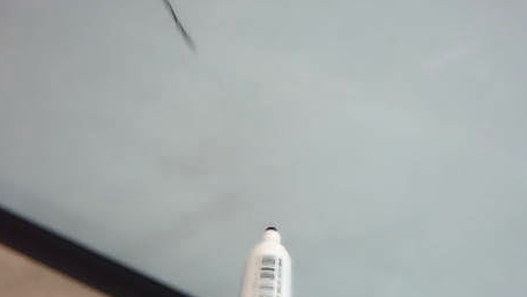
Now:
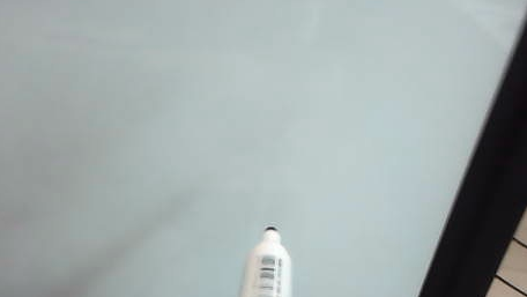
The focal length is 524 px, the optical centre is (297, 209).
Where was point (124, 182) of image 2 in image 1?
[387, 234]
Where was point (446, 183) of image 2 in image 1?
out of view
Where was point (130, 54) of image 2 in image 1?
[439, 129]
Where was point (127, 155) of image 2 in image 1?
[400, 213]
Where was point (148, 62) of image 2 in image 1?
[454, 139]
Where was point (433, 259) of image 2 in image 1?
out of view
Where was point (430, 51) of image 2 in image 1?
out of view
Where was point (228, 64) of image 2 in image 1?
out of view
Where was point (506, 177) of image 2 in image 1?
out of view
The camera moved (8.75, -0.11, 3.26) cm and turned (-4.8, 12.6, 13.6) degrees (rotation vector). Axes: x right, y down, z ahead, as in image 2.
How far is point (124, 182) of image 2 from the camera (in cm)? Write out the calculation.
Match in image 1: (387, 234)
Lens distortion: small
Corrected for the turn = (387, 234) rotated by (4.8, -12.6, -13.6) degrees = (270, 182)
Shift in x = 270 - 124 = 146 px
Pixels from centre = 270 - 297 = -27 px
Depth = (focal length * move right - pixels from centre * move ahead) / shift = (524 * 8.75 - (-27) * 3.26) / 146 = (4585 - (-88.02)) / 146 = 4673.02 / 146 = 32.0 cm
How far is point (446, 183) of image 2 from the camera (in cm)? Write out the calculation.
Match in image 1: out of view, so can't triangulate
Estimated depth: about 30.8 cm
